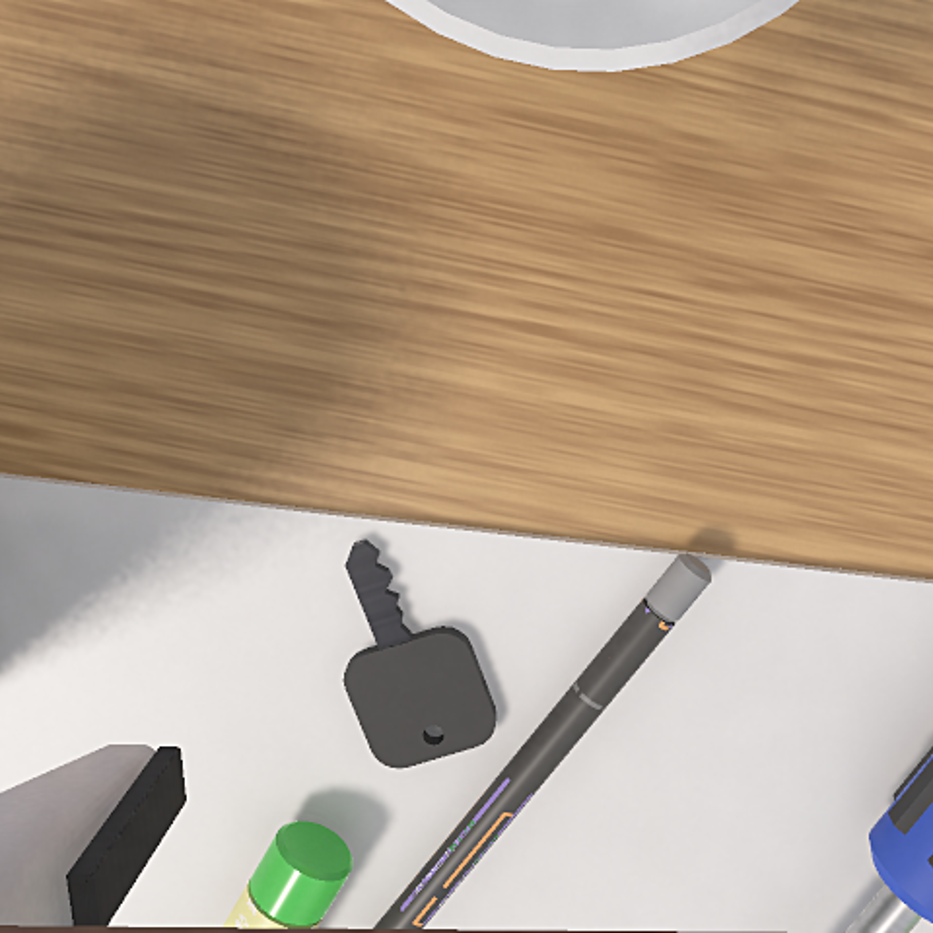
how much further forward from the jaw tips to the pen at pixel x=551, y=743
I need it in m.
0.104
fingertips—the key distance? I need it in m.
0.123
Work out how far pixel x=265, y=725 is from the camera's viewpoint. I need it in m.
0.241
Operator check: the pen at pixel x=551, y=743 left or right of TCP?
left
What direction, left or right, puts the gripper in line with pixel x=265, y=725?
left
